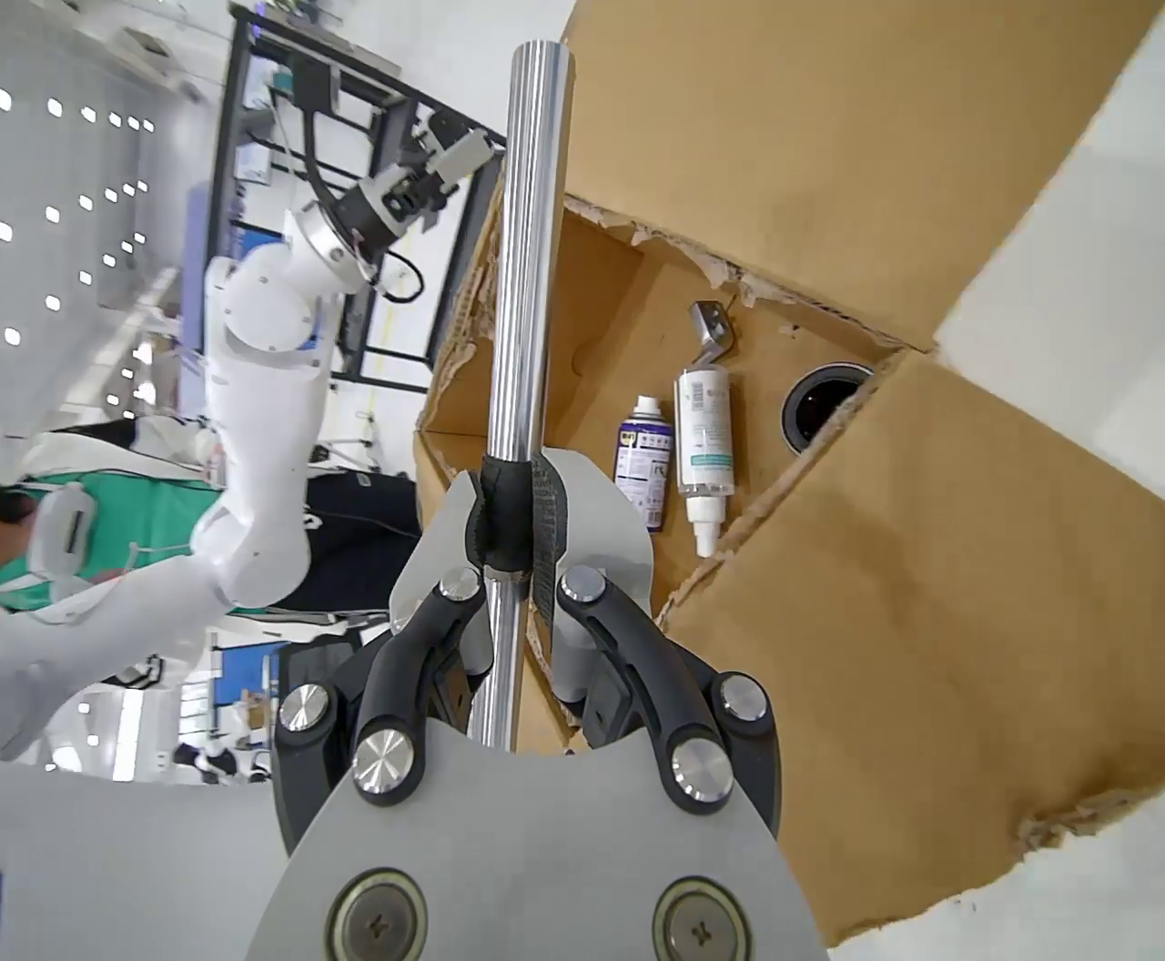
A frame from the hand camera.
1. How long is the white label at (705,415) physically, in millimeters? Tell me briefly.
At full length, the white label at (705,415) measures close to 83 mm.
2. 50 mm: is the white label at (705,415) wider than that?
No
3. How far away from the viewer does the metal rod at (540,71) sit, in millimeters? Tell me briefly.
From the viewpoint of this photo, the metal rod at (540,71) is 100 mm away.
